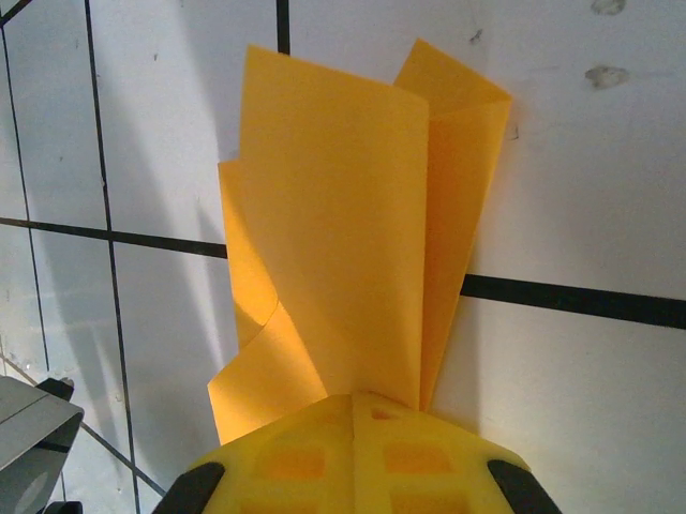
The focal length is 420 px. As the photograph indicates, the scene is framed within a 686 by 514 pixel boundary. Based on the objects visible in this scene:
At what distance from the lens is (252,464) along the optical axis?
0.211 ft

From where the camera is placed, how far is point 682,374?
0.186 ft

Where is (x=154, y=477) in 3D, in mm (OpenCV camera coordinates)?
(-75, 86, 168)

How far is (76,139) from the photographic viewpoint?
171 millimetres

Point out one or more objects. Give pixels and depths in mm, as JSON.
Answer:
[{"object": "paper", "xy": [343, 246], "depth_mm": 83}]

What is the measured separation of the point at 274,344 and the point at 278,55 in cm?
6.6

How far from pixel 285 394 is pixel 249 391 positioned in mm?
16

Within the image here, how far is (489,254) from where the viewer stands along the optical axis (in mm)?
71

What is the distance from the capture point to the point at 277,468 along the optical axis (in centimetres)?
6.6

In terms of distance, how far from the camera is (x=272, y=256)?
98mm

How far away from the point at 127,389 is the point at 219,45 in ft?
0.454

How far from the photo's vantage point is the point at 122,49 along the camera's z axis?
0.138 m

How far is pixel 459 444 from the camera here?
0.067m

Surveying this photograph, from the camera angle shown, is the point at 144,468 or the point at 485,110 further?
the point at 144,468

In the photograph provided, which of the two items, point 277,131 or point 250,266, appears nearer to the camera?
point 277,131

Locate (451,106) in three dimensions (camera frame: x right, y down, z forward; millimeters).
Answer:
(18, -26, 70)

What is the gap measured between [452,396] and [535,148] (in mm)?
46

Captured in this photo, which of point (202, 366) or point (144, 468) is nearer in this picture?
point (202, 366)
